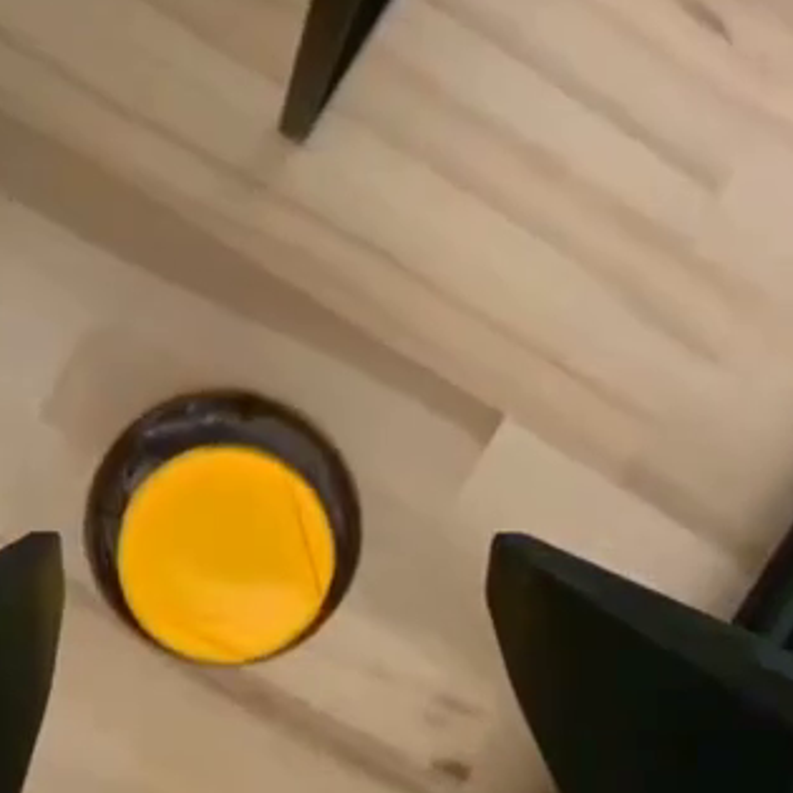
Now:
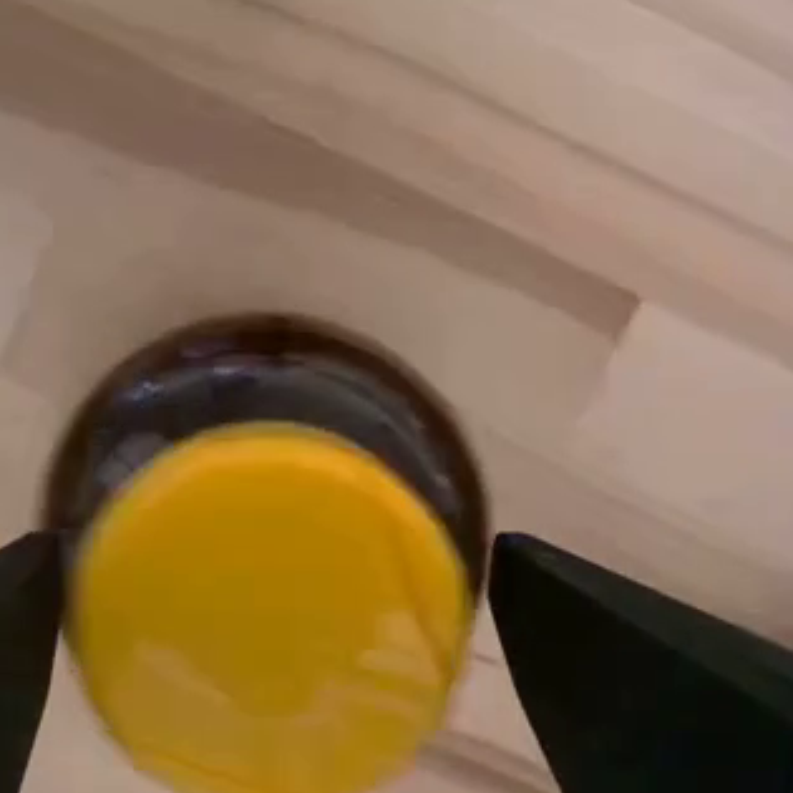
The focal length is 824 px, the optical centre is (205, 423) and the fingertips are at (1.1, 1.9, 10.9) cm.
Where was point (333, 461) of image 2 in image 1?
[274, 470]
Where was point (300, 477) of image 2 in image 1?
[253, 476]
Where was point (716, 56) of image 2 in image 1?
[556, 257]
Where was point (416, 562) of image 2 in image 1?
[317, 550]
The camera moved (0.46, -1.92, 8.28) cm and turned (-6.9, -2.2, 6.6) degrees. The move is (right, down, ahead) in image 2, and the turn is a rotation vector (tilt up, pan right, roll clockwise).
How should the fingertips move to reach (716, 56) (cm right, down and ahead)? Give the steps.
In image 1: (556, 257)
Lens distortion: small
Without the rotation = (556, 257) rotated by (6.9, 2.2, -6.6) degrees = (579, 103)
Parallax in x = 579 - 716 = -137 px
Pixels from centre = 579 - 205 = 374 px
Depth = (focal length * move right - pixels from centre * move ahead) / parallax = (824 * 0.46 - 374 * 8.28) / (-137) = (379.04 - 3096.72) / (-137) = -2717.68 / (-137) = 19.8 cm
Right of the camera ≈ 12.4 cm
Down from the camera ≈ -9.0 cm
From the fingertips = (right, down, depth) - fingertips = (12.4, -9.0, 19.8) - (1.1, 1.9, 10.9) = (11.3, -10.9, 8.9) cm
Is that point where the fingertips would close? no
